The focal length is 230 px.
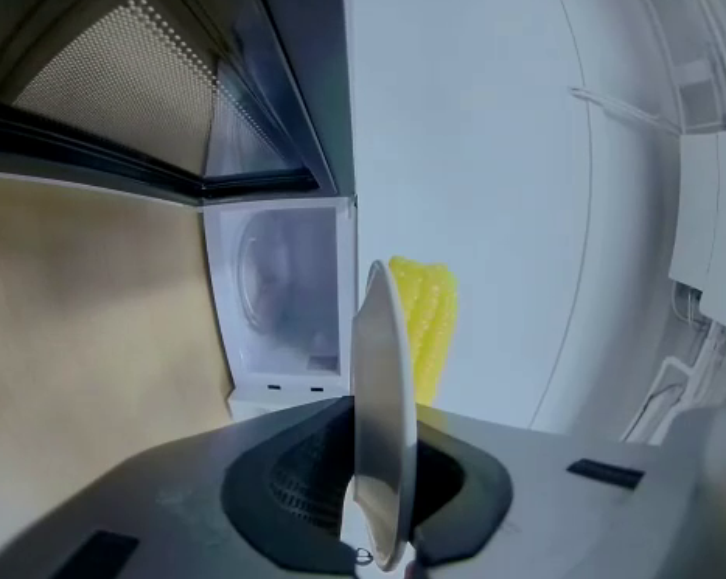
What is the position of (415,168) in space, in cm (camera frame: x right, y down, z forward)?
(19.1, -43.0, 76.8)

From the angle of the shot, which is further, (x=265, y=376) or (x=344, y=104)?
(x=265, y=376)

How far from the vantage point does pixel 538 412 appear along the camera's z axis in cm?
120.0

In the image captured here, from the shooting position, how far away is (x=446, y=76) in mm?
658

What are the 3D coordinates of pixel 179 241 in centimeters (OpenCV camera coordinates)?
(-24.0, -6.2, 25.5)

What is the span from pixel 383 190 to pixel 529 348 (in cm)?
103.8

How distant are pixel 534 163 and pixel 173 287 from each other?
1185mm

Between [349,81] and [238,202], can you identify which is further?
[238,202]

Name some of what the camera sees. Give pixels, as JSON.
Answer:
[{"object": "corn", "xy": [422, 325]}, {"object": "plate", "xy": [380, 398]}]

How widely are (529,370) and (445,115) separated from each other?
127.1 cm

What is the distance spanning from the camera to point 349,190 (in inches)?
9.83

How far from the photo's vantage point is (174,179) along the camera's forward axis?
18.0cm

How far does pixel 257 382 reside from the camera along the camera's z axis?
37.1 cm

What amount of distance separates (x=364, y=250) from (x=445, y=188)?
376mm

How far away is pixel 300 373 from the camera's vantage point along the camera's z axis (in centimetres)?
37.4

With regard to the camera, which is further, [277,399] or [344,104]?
[277,399]

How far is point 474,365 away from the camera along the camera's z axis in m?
1.04

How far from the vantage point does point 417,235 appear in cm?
84.3
